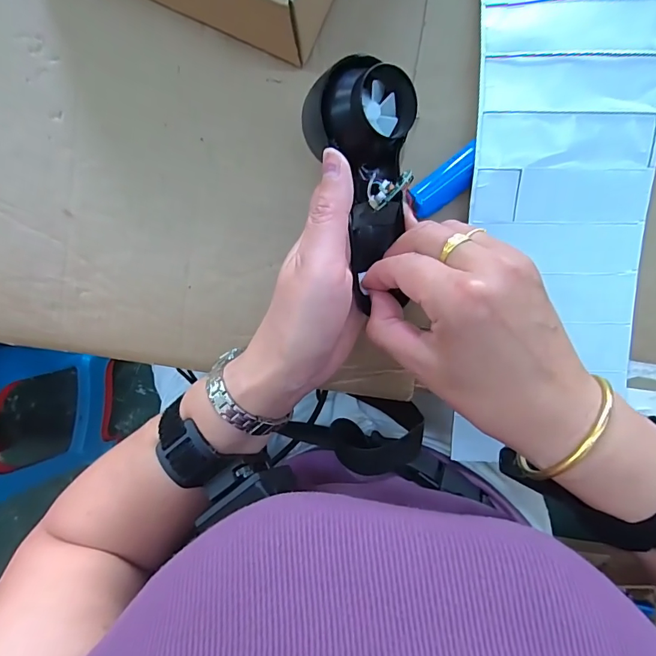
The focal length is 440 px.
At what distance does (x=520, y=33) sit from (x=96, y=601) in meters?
0.43

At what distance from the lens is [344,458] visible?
12.89 inches

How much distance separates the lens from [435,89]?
0.32m

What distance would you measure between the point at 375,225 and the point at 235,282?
12.0cm

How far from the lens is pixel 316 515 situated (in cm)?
23.3

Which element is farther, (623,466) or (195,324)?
(195,324)

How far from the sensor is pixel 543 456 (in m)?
0.22

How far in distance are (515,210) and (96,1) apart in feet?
1.13

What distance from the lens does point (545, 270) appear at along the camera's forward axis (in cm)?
32.5

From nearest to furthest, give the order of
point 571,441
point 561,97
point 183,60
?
point 571,441, point 561,97, point 183,60

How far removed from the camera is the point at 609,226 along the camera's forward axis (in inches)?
12.44

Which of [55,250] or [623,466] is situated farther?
[55,250]

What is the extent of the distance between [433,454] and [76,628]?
0.824ft

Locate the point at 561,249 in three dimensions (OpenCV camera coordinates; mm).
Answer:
(172, -58, 321)

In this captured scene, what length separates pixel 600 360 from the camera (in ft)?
1.08

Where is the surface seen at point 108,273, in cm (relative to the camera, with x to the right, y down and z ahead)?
(-17.3, -4.3, 34.5)

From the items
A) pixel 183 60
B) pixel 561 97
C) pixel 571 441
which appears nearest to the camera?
pixel 571 441

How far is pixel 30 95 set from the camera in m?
0.33

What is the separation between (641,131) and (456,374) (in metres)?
0.24

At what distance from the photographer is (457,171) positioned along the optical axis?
30.3cm

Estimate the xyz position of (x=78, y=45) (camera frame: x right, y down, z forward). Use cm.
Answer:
(-18.8, -21.3, 32.8)

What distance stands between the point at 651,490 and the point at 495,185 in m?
0.20
